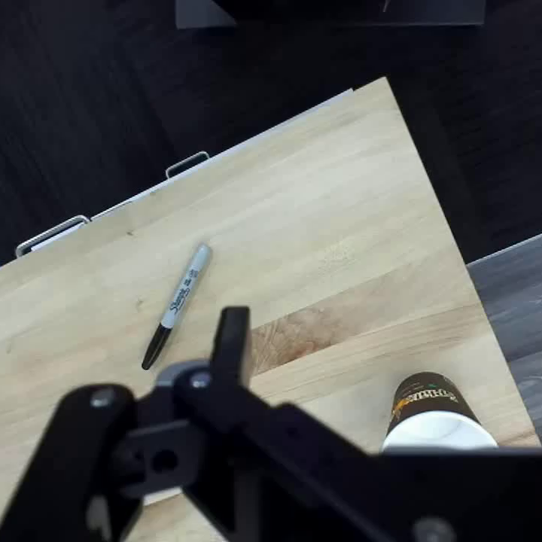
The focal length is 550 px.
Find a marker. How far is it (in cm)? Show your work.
Location: (175, 305)
Edges: (145, 369), (206, 245)
Apparent size = √((206 - 145)² + (369 - 245)²) = 138 px
True size ≈ 13.4 cm
Distance = focal length × true size / apparent size = 550 × 13.4 / 138 = 53.4 cm
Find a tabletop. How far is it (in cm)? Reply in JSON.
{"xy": [331, 187], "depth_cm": 47.5}
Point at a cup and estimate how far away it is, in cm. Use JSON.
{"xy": [433, 412], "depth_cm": 39.1}
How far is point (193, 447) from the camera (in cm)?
11.5
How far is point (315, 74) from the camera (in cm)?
127.2
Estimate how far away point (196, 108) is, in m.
1.33
